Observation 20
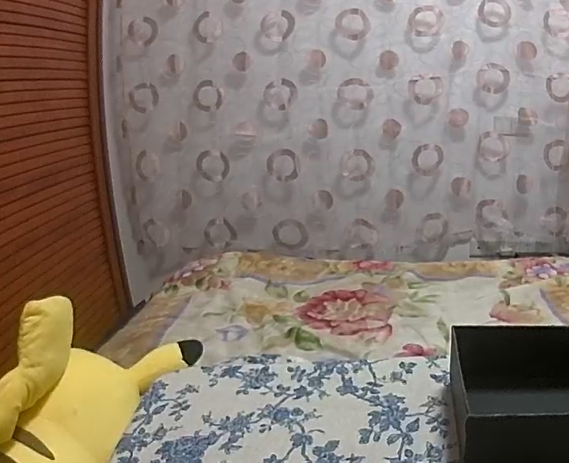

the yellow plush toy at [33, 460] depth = 0.52 m
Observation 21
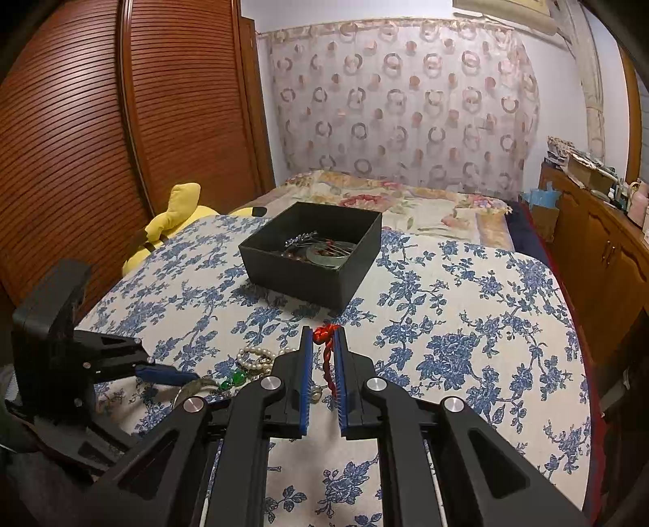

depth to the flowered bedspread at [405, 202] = 1.17 m
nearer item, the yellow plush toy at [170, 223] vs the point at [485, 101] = The yellow plush toy at [170, 223]
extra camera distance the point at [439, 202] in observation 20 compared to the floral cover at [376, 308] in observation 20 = 0.91 m
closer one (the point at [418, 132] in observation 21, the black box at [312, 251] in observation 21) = The black box at [312, 251] in observation 21
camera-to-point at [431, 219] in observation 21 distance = 1.02 m
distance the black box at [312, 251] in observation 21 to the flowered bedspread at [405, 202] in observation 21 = 1.02 m
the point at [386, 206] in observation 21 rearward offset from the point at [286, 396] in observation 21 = 1.07 m
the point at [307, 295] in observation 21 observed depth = 0.26 m
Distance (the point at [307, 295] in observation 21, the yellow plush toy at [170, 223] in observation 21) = 0.63 m
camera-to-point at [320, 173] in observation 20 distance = 2.24 m
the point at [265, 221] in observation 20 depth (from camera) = 2.32 m
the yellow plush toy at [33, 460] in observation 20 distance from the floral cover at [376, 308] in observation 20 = 0.96 m
